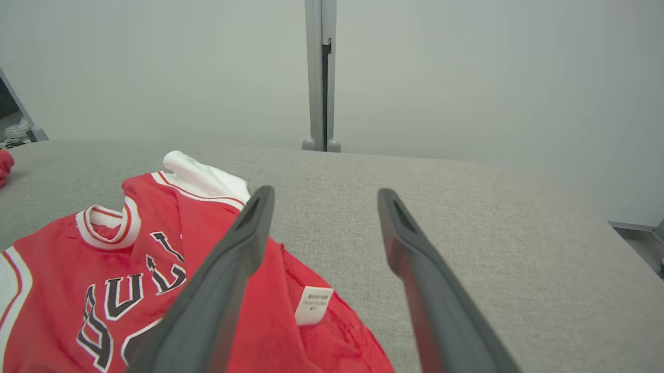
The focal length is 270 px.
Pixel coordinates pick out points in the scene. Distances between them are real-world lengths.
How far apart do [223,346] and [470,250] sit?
280 millimetres

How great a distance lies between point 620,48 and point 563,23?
0.441 feet

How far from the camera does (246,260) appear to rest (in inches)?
3.16

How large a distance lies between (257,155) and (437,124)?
460mm

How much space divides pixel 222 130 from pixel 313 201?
21.83 inches

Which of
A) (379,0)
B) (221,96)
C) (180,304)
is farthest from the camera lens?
(221,96)

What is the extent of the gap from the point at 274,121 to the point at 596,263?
0.685 m

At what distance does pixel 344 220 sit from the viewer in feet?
1.018

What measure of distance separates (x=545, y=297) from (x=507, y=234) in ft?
0.256

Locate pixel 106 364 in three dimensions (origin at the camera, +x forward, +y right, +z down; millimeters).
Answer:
(172, -152, 120)

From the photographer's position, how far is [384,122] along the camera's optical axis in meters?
0.688

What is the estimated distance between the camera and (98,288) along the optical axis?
0.674 feet

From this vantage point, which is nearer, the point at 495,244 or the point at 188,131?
the point at 495,244

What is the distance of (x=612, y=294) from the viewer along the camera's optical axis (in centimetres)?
24.6

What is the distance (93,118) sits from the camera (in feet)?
2.661

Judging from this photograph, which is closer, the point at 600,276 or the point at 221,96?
the point at 600,276

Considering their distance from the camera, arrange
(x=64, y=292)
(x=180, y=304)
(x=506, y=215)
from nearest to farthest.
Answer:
(x=180, y=304), (x=64, y=292), (x=506, y=215)

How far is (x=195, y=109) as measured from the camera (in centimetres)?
74.1

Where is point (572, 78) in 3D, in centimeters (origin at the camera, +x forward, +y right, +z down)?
(55.5, 52.0, -23.3)

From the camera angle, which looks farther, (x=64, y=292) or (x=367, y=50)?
(x=367, y=50)

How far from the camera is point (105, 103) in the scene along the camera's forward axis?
2.537 ft

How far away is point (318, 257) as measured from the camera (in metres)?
0.268

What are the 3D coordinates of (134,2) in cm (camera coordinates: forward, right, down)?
(60.0, -47.2, -43.9)
